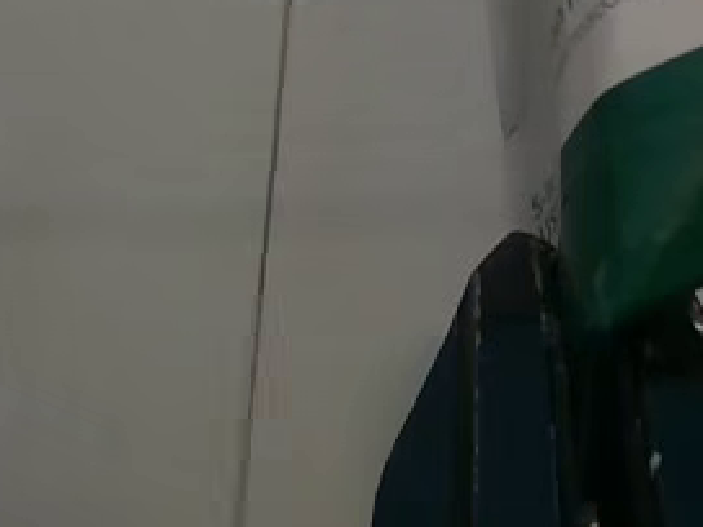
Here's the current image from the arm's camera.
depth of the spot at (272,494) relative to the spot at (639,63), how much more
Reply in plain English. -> Depth difference is 77.7 centimetres.
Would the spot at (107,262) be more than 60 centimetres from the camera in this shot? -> yes
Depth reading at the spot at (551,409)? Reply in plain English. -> Around 7.8 centimetres.
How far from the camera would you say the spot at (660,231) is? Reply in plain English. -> Estimated at 7.9 centimetres.
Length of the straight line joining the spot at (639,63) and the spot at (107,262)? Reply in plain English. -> About 88.0 centimetres apart.
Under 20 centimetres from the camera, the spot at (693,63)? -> yes
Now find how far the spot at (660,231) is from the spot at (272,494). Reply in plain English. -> 80.6 centimetres or so.
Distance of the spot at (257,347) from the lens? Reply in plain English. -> It's about 88.7 centimetres away.
